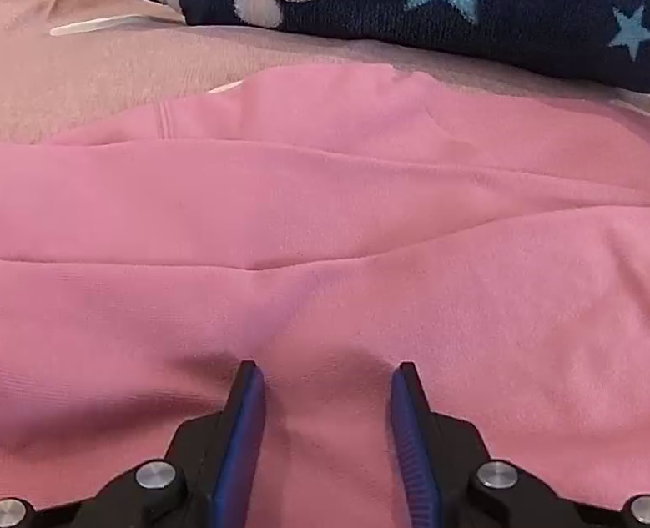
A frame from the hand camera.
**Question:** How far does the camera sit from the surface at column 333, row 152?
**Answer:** About 6.6 inches from the camera.

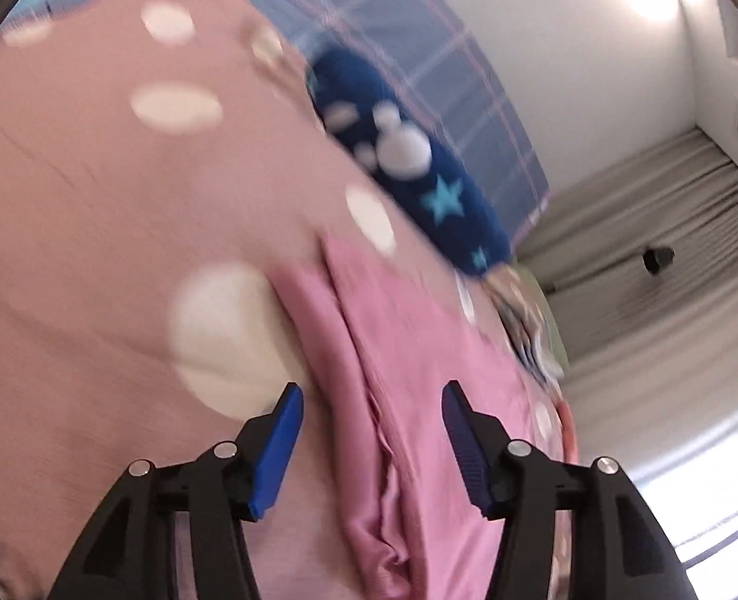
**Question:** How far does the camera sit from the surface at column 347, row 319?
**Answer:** About 6.7 inches from the camera.

